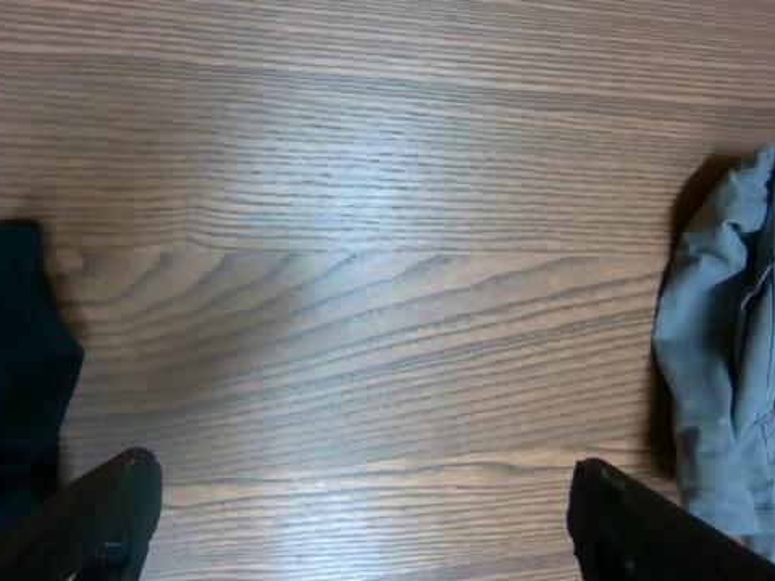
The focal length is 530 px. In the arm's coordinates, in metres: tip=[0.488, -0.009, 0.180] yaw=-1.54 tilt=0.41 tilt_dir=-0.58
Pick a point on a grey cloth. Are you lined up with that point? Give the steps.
Grey cloth: pixel (770, 309)
Spot straight below the gripper: (279, 314)
Offset right in the image ≈ 0.274 m
Offset up in the image ≈ 0.003 m
Image right, in the arm's axes = (cos(yaw), sin(yaw)) = (cos(-1.54), sin(-1.54)) = (0.031, -1.000)
Image up, in the arm's axes = (-sin(yaw), cos(yaw)) = (1.000, 0.031)
Move = offset right * image right + offset up * image up = 0.274 * (0.031, -1.000) + 0.003 * (1.000, 0.031) = (0.011, -0.274) m
New position = tip + move = (0.488, -0.009) + (0.011, -0.274) = (0.499, -0.283) m
Distance to move = sqrt(0.011^2 + (-0.274)^2) = 0.274 m
Lined up (within 0.02 m)? 0.274 >= 0.02, so no
